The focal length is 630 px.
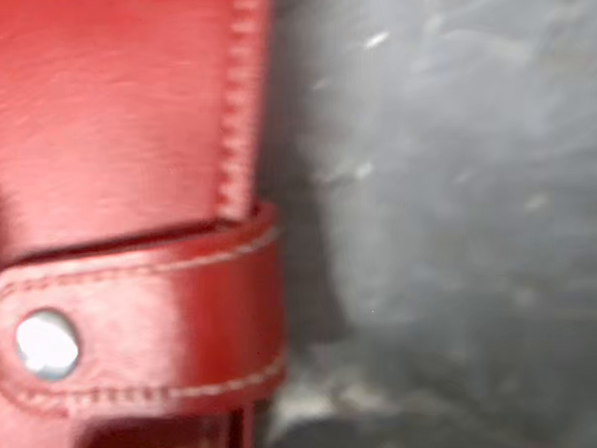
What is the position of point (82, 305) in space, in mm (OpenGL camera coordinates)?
(-30, -10, -83)

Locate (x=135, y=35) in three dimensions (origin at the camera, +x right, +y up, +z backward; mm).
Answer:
(-22, 24, -79)

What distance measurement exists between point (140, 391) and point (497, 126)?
0.186 ft

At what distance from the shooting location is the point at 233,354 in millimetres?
85

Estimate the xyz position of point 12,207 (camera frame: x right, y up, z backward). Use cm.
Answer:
(-4.2, 0.2, -8.6)

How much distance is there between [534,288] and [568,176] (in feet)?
0.045

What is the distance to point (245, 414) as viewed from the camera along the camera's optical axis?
0.097m

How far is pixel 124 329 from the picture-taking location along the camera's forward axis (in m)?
0.083

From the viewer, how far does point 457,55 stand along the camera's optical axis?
0.087 meters

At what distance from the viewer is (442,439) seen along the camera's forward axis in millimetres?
95

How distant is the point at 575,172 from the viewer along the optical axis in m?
0.085

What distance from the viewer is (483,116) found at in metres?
0.087

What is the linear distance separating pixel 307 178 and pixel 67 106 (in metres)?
0.037

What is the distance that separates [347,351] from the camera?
0.098 m

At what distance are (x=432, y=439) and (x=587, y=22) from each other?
54 mm

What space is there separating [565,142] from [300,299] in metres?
0.041

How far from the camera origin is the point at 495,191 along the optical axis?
0.088 metres

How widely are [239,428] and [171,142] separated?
4.2cm
